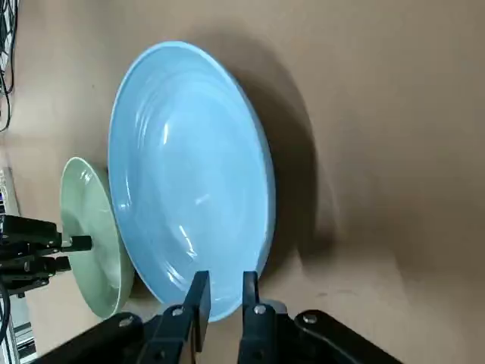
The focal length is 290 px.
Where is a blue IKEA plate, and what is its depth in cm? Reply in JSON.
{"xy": [191, 167], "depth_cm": 22.3}
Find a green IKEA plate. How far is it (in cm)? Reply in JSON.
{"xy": [103, 272], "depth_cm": 37.3}
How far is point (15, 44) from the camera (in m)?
0.594
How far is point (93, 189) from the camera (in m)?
0.377
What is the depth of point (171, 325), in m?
0.101
